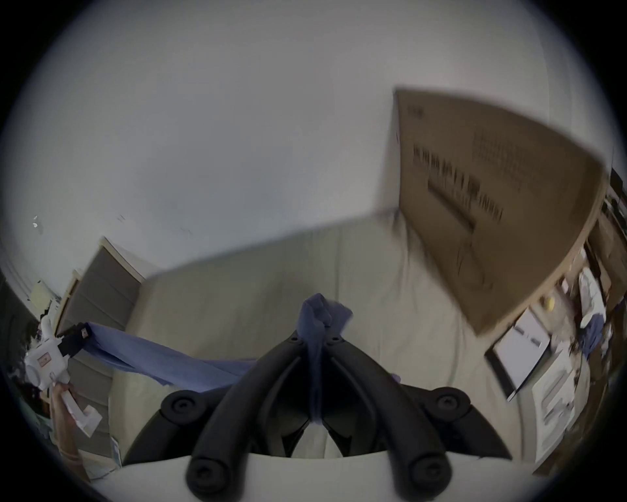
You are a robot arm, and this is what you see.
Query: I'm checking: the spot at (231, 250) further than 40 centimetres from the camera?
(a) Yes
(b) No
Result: (a)
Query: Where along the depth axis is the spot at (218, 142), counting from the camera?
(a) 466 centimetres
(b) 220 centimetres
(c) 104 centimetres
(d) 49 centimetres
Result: (d)
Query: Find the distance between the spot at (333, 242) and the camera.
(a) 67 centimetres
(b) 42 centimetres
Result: (a)
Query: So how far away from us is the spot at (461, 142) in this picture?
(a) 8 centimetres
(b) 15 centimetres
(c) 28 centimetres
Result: (c)
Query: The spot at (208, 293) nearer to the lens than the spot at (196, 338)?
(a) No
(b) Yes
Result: (a)
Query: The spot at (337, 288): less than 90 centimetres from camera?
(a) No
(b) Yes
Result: (b)
